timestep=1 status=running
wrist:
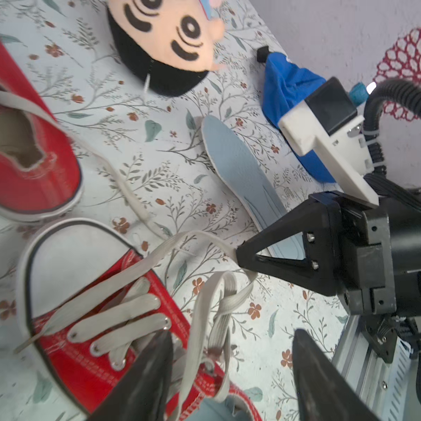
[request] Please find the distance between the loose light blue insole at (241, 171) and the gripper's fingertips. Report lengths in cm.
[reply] about 25.0 cm
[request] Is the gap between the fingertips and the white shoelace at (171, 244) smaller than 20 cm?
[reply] yes
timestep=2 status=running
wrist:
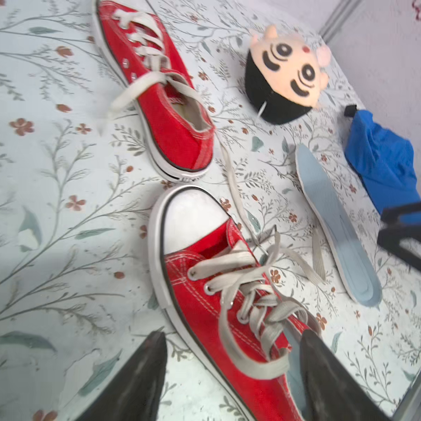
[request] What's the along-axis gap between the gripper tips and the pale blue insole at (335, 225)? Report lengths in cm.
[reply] about 23.0 cm
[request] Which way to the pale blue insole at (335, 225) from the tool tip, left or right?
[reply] right
